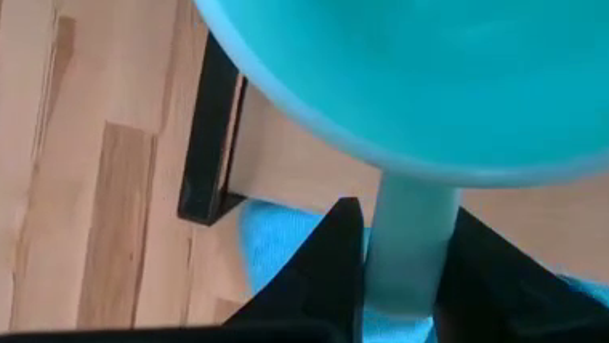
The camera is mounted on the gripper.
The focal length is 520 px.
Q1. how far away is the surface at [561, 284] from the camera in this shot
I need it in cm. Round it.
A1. I'd estimate 7 cm.

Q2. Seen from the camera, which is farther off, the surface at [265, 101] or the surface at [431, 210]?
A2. That would be the surface at [265, 101].

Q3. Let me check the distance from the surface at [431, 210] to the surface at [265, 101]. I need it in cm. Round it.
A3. About 12 cm apart.

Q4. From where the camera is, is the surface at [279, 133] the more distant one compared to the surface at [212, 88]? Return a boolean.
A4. True

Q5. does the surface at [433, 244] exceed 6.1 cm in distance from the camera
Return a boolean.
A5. True

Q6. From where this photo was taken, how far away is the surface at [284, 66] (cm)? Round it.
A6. 7 cm.

